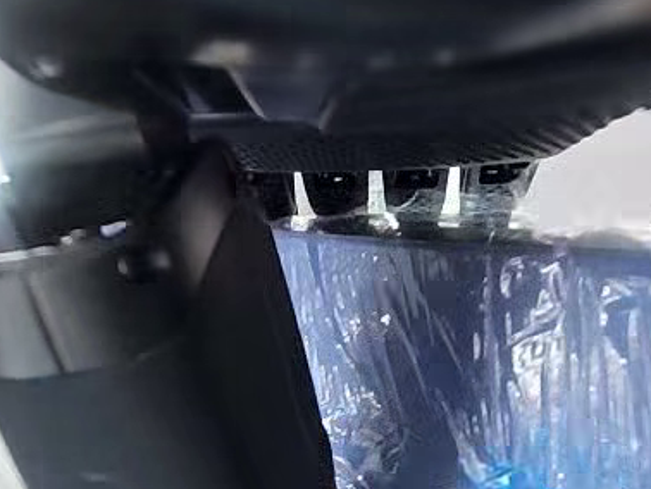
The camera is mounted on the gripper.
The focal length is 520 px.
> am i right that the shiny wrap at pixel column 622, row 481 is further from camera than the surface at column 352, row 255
no
